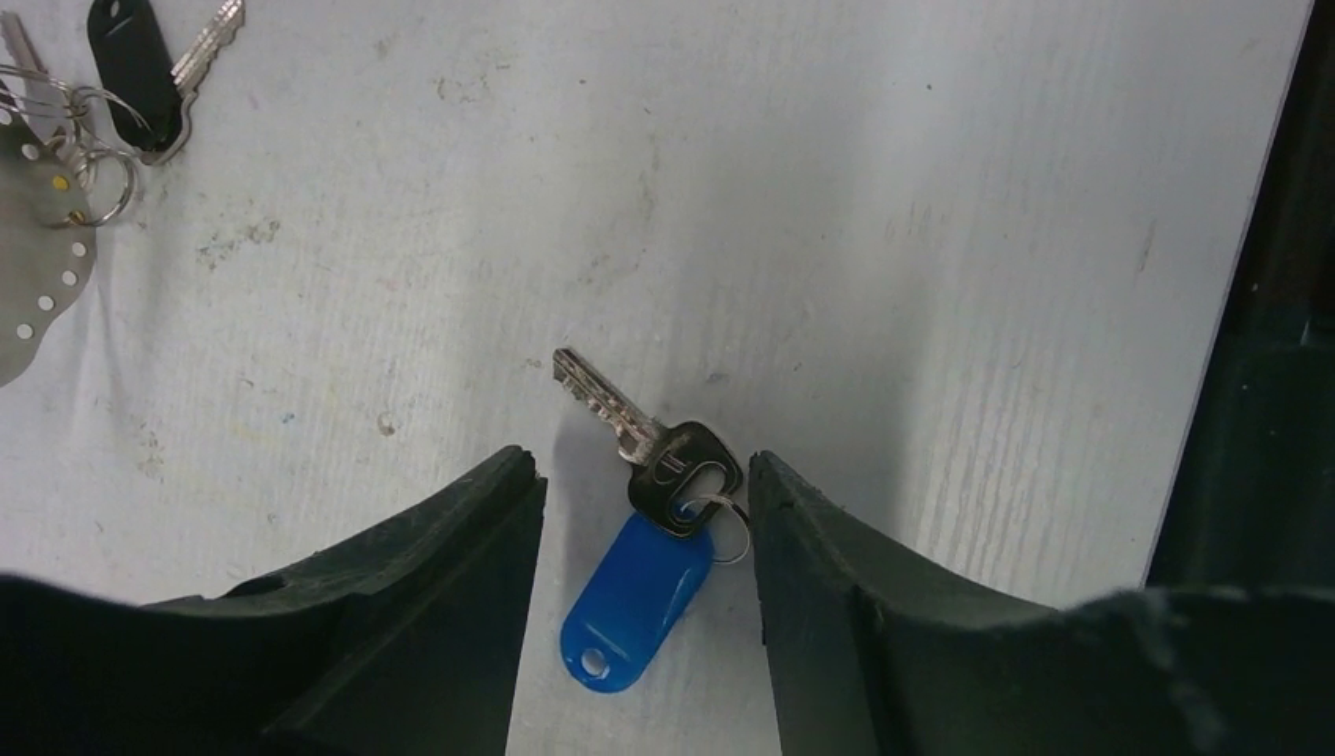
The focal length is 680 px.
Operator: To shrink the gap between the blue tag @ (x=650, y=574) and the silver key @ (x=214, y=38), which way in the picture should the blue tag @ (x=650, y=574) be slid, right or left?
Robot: left
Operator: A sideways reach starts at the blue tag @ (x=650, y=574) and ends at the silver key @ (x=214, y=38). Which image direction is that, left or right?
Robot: left
